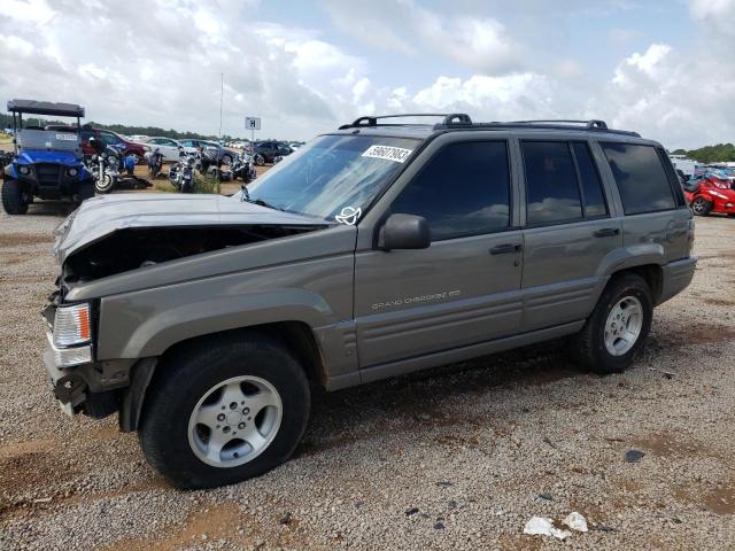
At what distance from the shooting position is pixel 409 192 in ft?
11.2

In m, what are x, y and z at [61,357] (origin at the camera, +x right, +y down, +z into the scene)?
(-1.35, 0.36, 2.66)

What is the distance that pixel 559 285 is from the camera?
416 centimetres

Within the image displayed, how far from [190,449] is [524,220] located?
245 cm

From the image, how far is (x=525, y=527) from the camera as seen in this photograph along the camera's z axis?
284 centimetres

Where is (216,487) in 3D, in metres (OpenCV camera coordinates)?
(-0.77, 1.08, 3.06)

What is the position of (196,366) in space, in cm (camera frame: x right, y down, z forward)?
(-81, 43, 285)

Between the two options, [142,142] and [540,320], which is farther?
[142,142]

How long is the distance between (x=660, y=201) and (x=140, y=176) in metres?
21.9

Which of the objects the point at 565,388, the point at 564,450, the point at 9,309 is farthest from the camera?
the point at 9,309

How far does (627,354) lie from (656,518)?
211cm

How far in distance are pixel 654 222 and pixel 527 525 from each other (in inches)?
113

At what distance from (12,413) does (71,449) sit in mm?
660

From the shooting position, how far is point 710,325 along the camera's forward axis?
20.9ft

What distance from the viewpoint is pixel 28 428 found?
11.7 feet

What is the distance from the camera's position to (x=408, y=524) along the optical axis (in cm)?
283

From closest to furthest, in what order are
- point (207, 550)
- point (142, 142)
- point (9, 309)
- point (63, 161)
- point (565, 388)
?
point (207, 550) < point (565, 388) < point (9, 309) < point (63, 161) < point (142, 142)

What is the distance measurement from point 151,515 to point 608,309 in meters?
3.45

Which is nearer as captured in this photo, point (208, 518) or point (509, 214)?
point (208, 518)

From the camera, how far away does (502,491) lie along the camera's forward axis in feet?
10.2

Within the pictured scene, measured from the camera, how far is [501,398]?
424 cm

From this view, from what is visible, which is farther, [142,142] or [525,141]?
[142,142]

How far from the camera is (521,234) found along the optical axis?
3.88 meters
